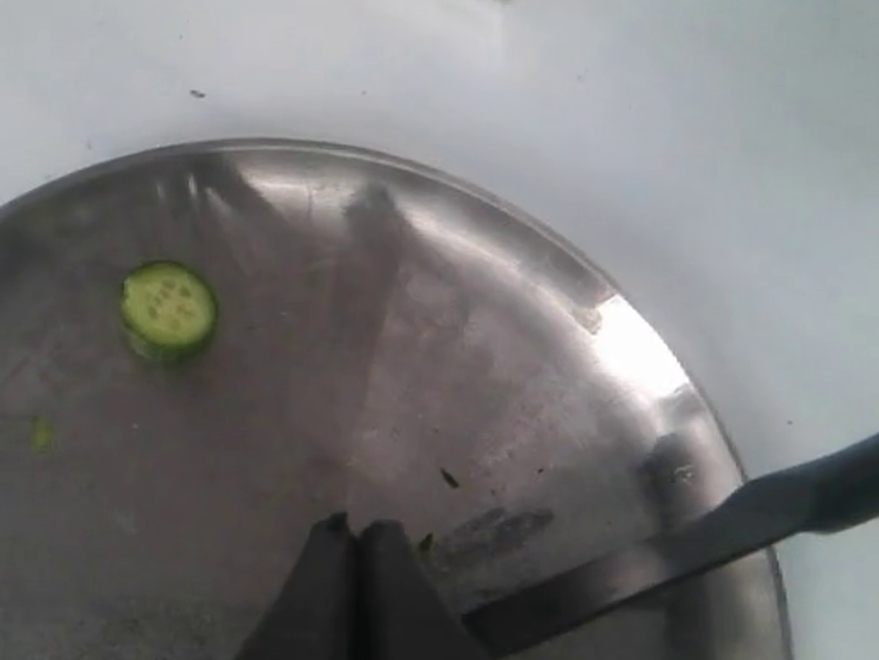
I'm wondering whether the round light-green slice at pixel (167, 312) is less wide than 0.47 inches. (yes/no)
No.
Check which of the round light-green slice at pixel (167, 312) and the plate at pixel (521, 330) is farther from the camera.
plate
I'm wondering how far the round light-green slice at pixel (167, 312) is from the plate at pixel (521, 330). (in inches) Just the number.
4.3
